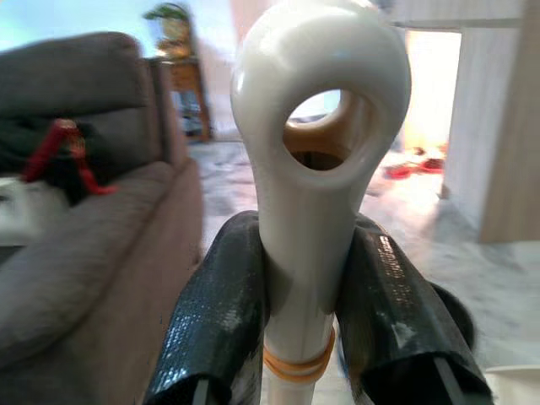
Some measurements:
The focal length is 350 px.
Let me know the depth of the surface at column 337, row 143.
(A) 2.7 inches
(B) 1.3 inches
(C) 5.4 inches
(A) 2.7 inches
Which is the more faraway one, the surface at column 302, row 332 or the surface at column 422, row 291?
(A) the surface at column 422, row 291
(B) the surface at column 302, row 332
(B) the surface at column 302, row 332
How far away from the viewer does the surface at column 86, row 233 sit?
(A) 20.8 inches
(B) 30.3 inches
(B) 30.3 inches
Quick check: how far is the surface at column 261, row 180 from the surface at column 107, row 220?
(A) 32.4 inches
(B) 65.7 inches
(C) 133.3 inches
(A) 32.4 inches
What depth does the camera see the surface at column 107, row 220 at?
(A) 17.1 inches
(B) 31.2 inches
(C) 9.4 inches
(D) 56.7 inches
(B) 31.2 inches
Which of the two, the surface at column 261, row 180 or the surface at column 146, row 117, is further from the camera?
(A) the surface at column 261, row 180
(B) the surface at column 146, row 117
(B) the surface at column 146, row 117
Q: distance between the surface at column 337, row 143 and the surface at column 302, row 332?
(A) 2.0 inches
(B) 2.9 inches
(A) 2.0 inches
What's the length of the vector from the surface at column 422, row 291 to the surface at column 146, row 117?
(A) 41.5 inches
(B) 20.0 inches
(A) 41.5 inches
